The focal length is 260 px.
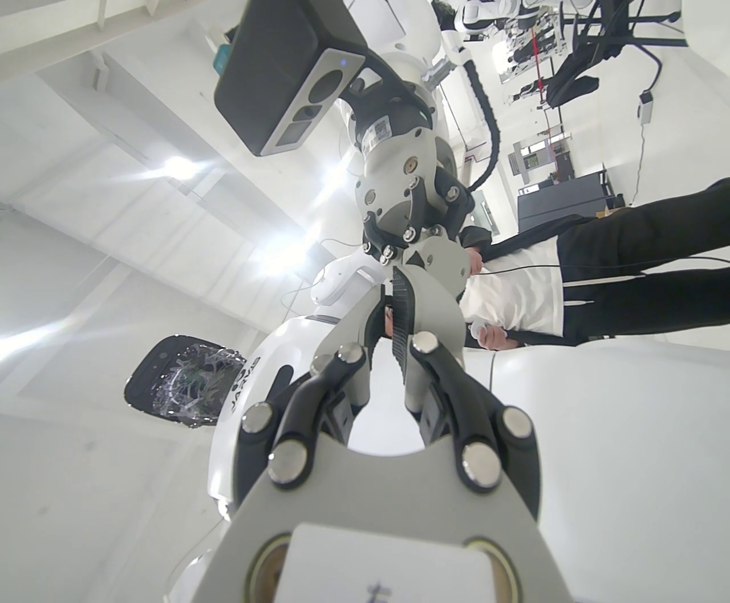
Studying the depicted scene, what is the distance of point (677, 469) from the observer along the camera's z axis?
171 mm

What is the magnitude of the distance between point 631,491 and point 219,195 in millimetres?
6081

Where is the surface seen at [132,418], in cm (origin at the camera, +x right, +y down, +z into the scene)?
(-371.8, 198.4, 370.4)

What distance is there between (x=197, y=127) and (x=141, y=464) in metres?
5.409

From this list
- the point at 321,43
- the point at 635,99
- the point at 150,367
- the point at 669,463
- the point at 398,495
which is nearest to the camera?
the point at 398,495

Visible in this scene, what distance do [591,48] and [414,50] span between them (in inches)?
90.88

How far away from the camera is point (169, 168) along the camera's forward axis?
172.06 inches

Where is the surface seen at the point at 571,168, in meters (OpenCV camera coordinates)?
(3.655, -2.257, 5.039)

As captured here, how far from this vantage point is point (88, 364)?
378.5 centimetres

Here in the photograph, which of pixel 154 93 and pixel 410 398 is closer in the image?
pixel 410 398

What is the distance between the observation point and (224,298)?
16.553 ft

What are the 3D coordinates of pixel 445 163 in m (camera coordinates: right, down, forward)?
(0.039, -0.079, 0.170)

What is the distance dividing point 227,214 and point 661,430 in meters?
6.003

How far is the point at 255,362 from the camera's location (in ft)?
1.251

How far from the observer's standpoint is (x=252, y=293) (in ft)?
17.561

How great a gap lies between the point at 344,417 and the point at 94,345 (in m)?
5.948

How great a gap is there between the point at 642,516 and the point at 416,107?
315 mm

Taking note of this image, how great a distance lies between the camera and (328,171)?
606.0 centimetres

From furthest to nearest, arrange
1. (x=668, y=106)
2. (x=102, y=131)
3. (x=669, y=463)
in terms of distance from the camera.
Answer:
(x=102, y=131)
(x=668, y=106)
(x=669, y=463)

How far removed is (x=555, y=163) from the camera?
16.954 feet

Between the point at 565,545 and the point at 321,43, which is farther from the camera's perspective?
the point at 565,545

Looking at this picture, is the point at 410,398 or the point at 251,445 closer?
the point at 251,445

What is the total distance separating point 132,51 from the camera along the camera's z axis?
3791mm
